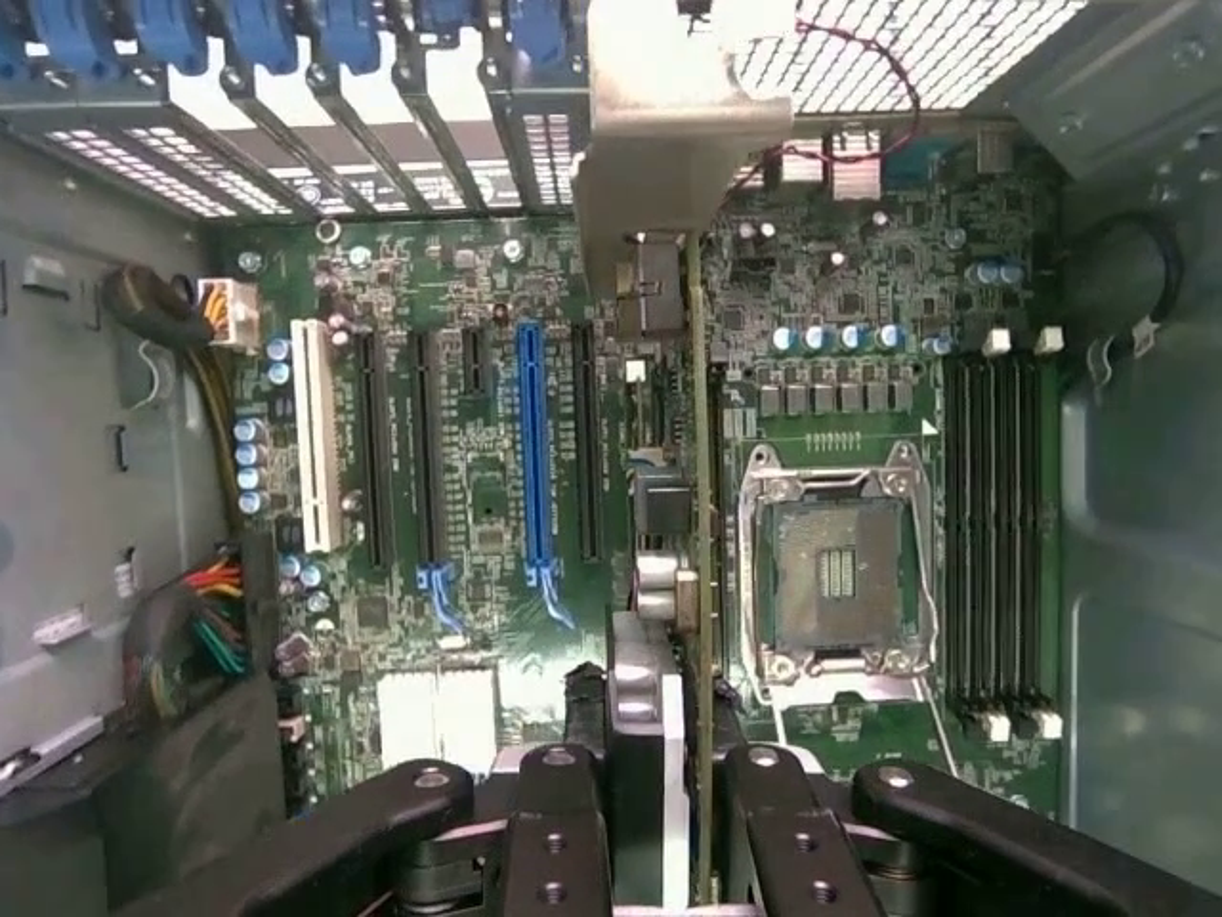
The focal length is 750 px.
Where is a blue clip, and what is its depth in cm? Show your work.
Pixel: (262, 33)
Edges: (226, 37), (294, 37)
Apparent size = 294 - 226 = 68 px
Actual size ~ 1.4 cm
Distance = focal length * actual size / apparent size = 750 * 1.4 / 68 = 15.4 cm
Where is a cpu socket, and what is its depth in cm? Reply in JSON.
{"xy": [831, 564], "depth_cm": 29.4}
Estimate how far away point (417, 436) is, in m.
0.287
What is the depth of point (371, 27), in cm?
16.7
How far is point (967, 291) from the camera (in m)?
0.290
